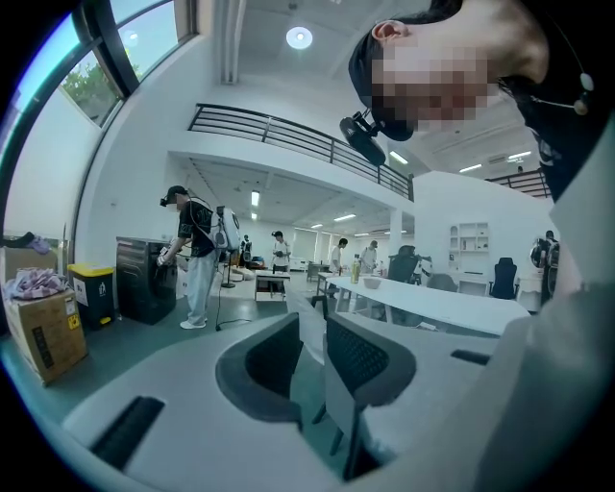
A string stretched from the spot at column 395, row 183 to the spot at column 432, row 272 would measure 2.64 m.
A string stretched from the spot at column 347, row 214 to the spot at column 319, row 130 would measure 2.75 m.
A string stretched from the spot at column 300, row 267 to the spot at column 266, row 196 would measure 3.48 m.
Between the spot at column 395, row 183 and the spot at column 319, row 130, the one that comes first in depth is the spot at column 319, row 130.
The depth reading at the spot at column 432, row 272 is 2.96 m.
